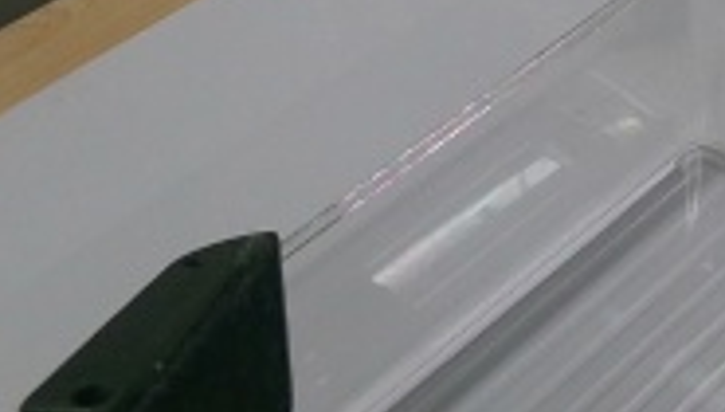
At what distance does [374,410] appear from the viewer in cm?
24.1

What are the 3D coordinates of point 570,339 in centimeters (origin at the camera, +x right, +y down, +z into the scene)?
(5.9, 3.8, 23.6)

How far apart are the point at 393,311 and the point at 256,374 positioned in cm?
17.0

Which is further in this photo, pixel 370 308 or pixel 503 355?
pixel 370 308

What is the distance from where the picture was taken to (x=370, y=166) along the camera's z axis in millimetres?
301

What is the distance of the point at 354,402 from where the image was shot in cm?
24.4

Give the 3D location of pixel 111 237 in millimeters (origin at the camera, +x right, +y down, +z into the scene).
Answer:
(-85, 11, 316)

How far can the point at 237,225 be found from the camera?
0.302 meters

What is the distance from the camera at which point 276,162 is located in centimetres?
31.6

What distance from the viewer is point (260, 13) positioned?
375mm

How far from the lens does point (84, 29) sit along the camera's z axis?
43.6 cm

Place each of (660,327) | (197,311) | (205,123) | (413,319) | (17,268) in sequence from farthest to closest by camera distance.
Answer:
(205,123) > (17,268) > (413,319) > (660,327) > (197,311)

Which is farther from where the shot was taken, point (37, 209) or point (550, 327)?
point (37, 209)

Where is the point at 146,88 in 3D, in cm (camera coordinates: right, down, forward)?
(-8.4, -4.7, 36.4)

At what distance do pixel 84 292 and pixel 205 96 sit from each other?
0.300 feet

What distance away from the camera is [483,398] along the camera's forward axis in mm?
233

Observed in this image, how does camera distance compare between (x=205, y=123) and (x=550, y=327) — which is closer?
(x=550, y=327)

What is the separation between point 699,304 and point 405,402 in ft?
0.288

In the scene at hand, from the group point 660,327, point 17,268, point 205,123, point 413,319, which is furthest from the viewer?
point 205,123

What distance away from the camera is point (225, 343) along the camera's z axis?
0.084 meters

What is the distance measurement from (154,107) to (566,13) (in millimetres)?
165

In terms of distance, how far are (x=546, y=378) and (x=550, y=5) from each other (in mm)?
160
